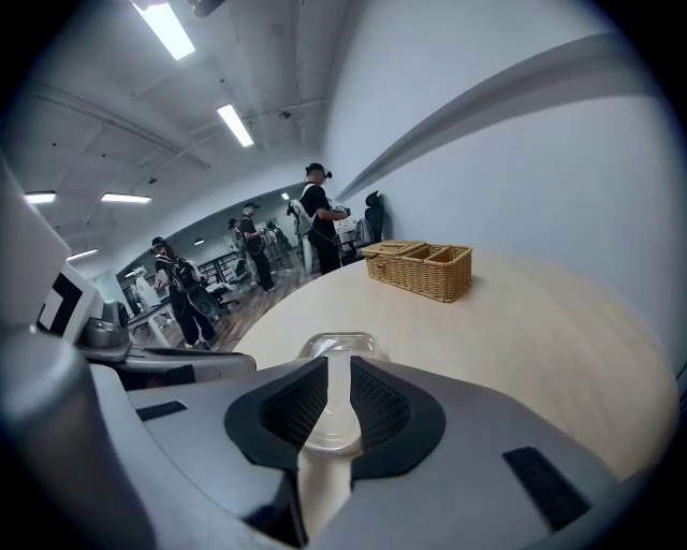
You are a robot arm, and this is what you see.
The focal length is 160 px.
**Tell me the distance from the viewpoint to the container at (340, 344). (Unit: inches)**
about 9.4 inches

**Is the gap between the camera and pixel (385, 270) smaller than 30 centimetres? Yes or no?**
no

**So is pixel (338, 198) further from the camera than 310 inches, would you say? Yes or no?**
no

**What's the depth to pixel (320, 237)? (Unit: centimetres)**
about 168.6 centimetres

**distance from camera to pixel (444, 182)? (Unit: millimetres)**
about 972 millimetres

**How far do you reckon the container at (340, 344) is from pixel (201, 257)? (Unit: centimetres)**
about 628.6 centimetres

